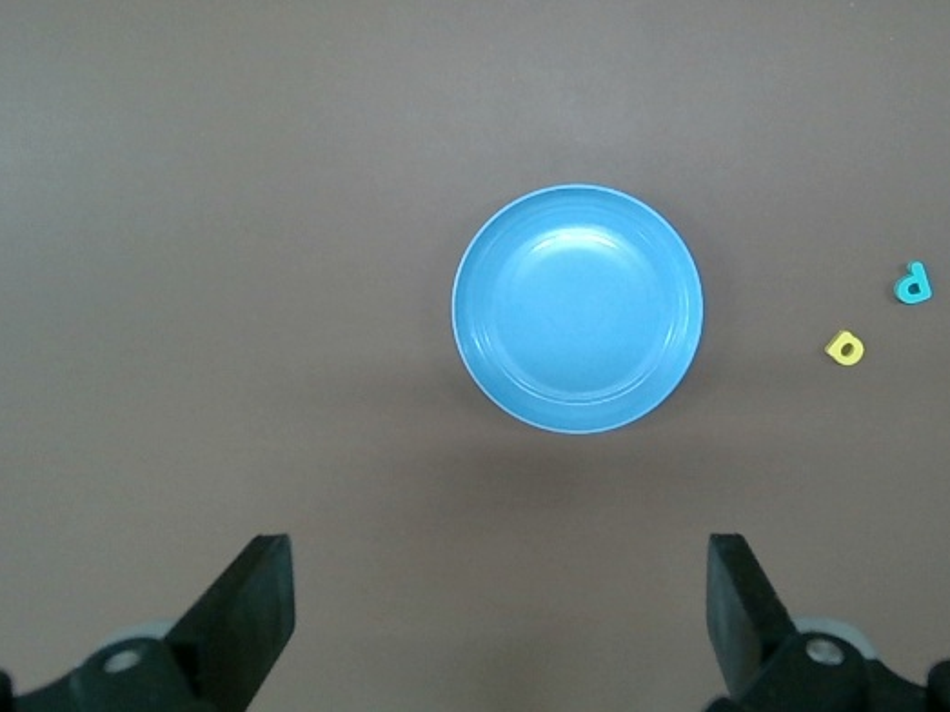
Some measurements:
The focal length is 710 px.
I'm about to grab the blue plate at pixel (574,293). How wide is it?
7.7 in

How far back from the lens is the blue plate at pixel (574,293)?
22.5 in

